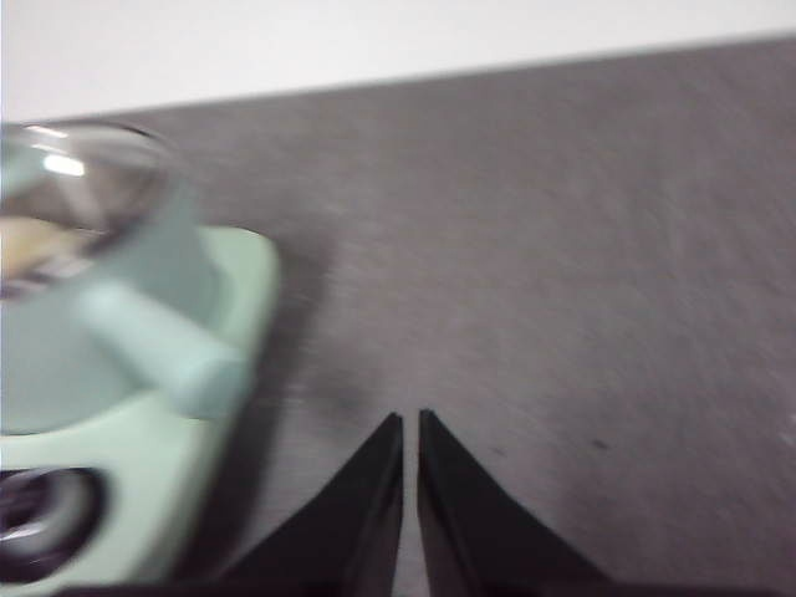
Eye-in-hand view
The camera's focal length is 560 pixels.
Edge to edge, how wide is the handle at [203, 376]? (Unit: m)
0.028 metres
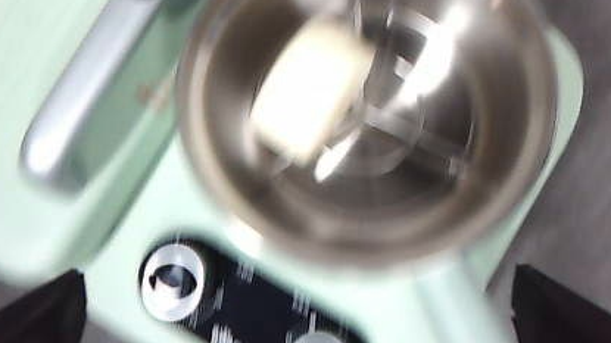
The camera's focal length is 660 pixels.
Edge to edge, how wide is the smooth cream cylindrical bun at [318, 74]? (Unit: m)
0.038 metres
